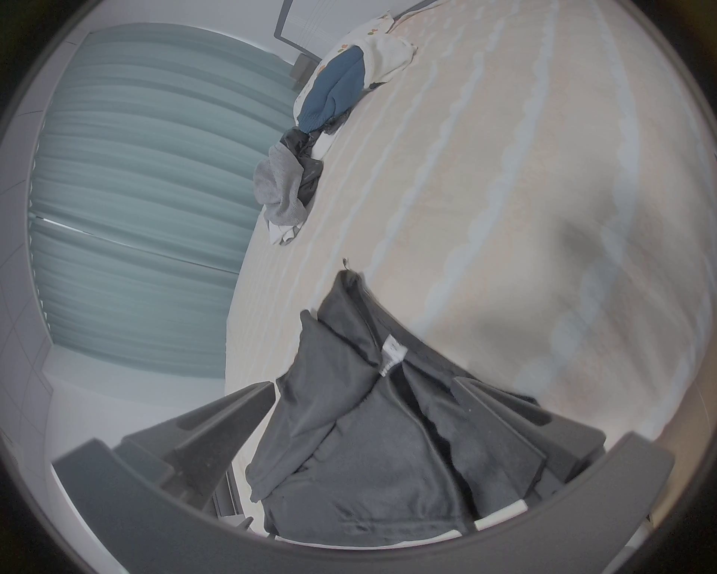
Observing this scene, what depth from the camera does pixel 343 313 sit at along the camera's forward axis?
19.4 centimetres

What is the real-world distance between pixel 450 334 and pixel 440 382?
0.105 ft

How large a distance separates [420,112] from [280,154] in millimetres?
306

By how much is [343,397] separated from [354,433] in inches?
1.42

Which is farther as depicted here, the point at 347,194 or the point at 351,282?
the point at 347,194

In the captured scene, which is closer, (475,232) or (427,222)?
(475,232)

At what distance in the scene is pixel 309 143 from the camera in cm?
39.1

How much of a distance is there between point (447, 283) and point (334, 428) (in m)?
0.180

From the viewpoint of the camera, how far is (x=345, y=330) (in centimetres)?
18.8

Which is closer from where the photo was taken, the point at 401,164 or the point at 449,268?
the point at 449,268

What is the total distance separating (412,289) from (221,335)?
2280 mm

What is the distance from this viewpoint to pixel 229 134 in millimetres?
970

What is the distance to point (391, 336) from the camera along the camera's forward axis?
150mm

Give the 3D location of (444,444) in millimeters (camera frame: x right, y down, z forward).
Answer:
(50, 91, 87)

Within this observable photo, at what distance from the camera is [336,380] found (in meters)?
0.186

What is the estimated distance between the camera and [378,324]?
0.165 meters

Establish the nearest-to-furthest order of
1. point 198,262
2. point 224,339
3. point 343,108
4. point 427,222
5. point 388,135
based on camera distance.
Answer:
point 427,222 → point 388,135 → point 343,108 → point 198,262 → point 224,339

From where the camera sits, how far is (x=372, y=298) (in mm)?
181

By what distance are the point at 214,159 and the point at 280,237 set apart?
1.309 m

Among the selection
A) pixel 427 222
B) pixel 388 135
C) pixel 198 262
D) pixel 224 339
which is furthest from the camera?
pixel 224 339

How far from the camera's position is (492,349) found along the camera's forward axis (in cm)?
9.3

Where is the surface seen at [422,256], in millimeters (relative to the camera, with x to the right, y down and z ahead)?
(50, -24, 146)

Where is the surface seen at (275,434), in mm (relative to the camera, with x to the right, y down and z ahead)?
(-150, 268, 283)
